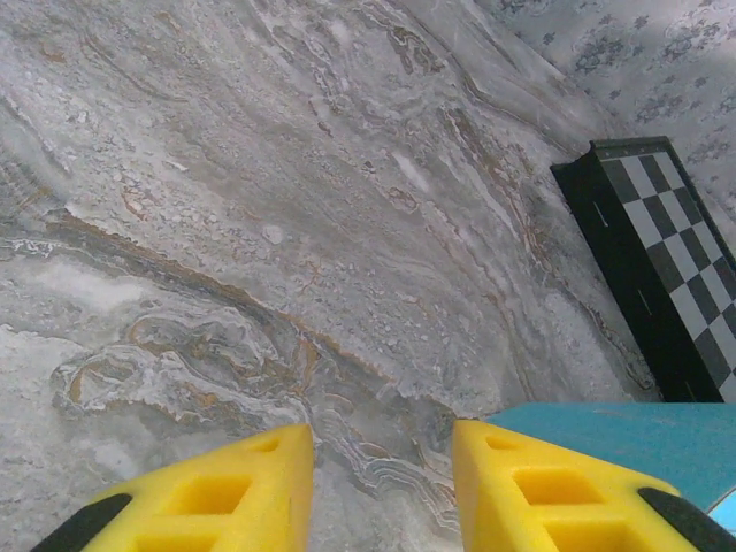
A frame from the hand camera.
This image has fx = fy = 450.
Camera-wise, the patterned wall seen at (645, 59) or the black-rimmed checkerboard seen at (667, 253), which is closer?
The black-rimmed checkerboard
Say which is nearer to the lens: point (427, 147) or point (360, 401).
Point (360, 401)
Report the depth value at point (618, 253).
37.3cm
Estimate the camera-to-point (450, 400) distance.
24.7cm
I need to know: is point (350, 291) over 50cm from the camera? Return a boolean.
False
